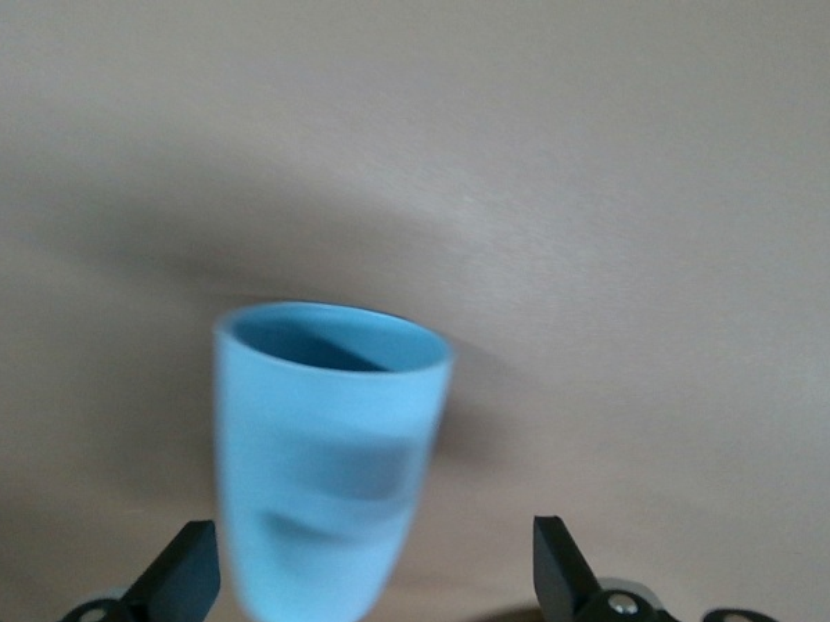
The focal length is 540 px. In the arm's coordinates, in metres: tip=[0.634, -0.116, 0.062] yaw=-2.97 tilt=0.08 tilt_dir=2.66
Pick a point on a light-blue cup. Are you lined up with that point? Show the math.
Light-blue cup: pixel (330, 391)
Spot straight below the gripper: (376, 524)
Error right in the image ~ -0.011 m
Error up in the image ~ 0.047 m
Image right, in the arm's axes = (cos(yaw), sin(yaw)) = (cos(-2.97), sin(-2.97)) = (-0.985, -0.171)
Image up, in the arm's axes = (-sin(yaw), cos(yaw)) = (0.171, -0.985)
Move = error right * image right + error up * image up = -0.011 * (-0.985, -0.171) + 0.047 * (0.171, -0.985) = (0.019, -0.044) m
Target = tip + move = (0.634, -0.116) + (0.019, -0.044) = (0.653, -0.160) m
Distance to move = sqrt(0.019**2 + (-0.044)**2) = 0.048 m
Lined up (within 0.02 m)? 0.048 >= 0.02, so no
